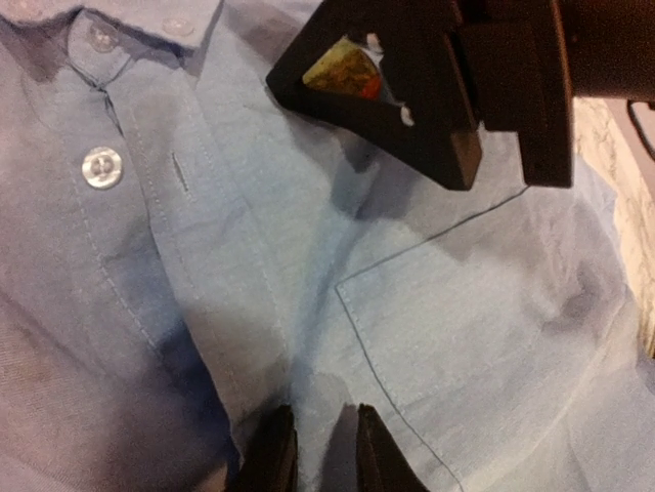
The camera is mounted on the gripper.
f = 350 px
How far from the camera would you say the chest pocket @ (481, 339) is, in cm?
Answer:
Approximately 12.3 cm.
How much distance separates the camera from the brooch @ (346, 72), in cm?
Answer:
Approximately 13.0 cm.
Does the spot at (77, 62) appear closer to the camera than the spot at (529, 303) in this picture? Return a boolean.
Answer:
True
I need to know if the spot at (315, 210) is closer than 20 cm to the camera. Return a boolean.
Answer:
True
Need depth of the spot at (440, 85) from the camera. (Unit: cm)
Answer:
Approximately 6.8 cm.
